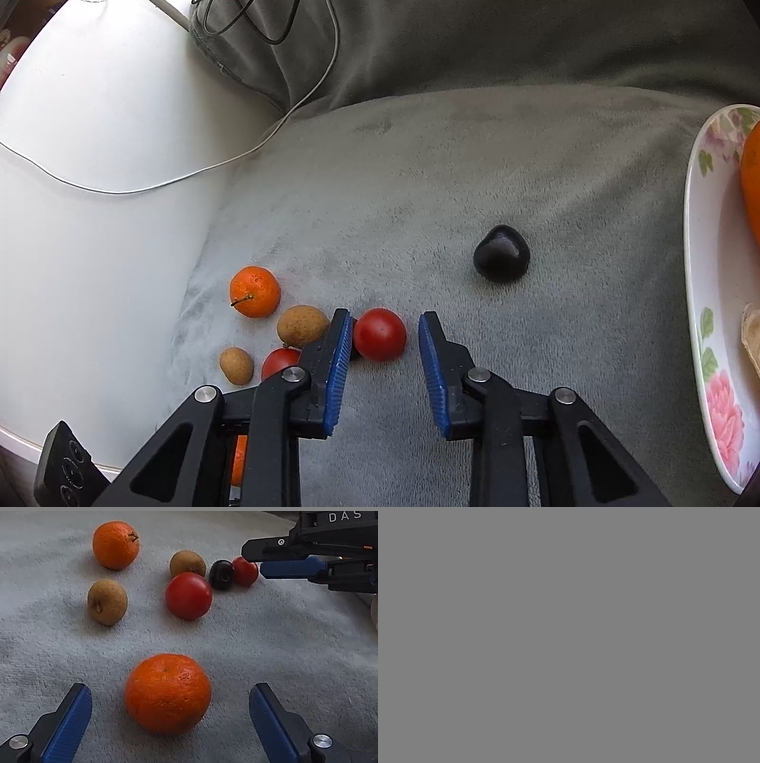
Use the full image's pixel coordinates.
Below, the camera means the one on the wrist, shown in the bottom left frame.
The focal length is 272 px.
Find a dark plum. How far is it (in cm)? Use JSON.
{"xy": [221, 574], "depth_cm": 21.0}
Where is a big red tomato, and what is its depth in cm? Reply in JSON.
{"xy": [189, 595], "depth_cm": 17.5}
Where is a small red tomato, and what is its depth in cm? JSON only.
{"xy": [246, 571], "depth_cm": 21.7}
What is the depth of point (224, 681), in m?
0.16
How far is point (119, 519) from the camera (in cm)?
25.0
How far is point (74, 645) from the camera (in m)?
0.15
